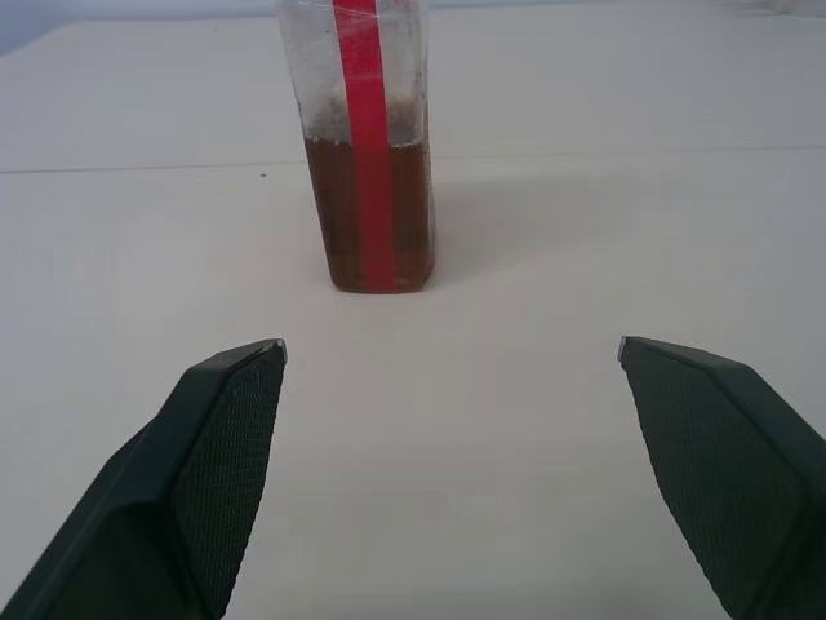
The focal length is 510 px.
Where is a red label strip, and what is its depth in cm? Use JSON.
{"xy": [356, 22], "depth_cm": 14.6}
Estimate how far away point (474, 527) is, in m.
0.122
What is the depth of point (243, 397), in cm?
7.9
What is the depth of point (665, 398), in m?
0.086
